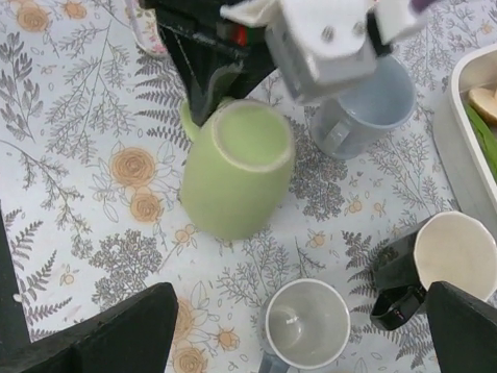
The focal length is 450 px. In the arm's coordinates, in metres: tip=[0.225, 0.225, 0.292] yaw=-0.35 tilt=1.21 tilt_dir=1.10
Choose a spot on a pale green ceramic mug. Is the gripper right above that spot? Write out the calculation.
Pale green ceramic mug: pixel (242, 152)
Where the gripper would land: (209, 349)
Error right in the picture ≈ -0.003 m
Error up in the picture ≈ 0.117 m
Picture right, in the arm's axes = (cos(yaw), sin(yaw)) = (cos(-0.35), sin(-0.35)) = (0.939, -0.343)
Picture up, in the arm's axes = (-sin(yaw), cos(yaw)) = (0.343, 0.939)
Move = error right * picture right + error up * picture up = -0.003 * (0.939, -0.343) + 0.117 * (0.343, 0.939) = (0.037, 0.111) m
Goal = tip + move = (0.225, 0.225) + (0.037, 0.111) = (0.262, 0.336) m
Length of the move = sqrt(0.037^2 + 0.111^2) = 0.117 m
Lined up (within 0.02 m)? 0.117 >= 0.02, so no
